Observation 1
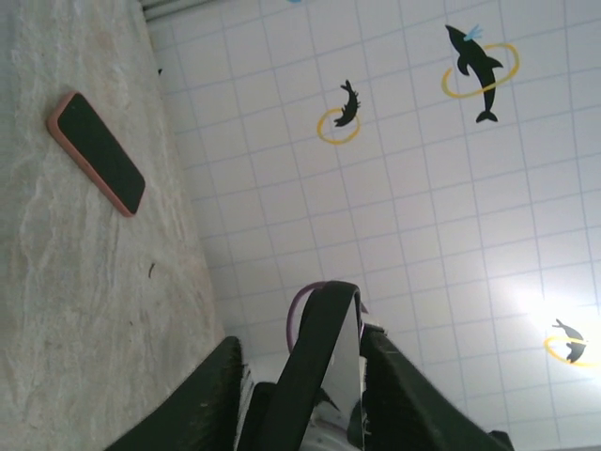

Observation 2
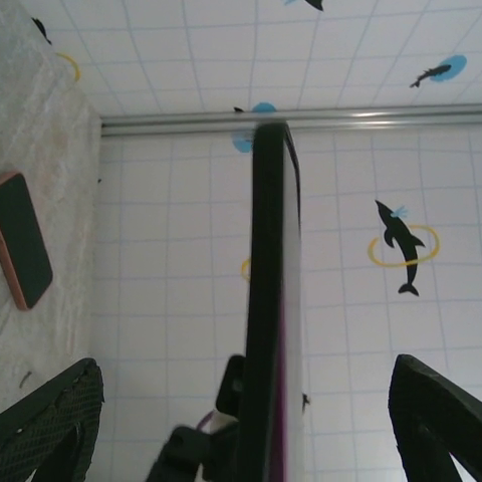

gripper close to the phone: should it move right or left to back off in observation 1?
right
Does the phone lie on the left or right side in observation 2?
left
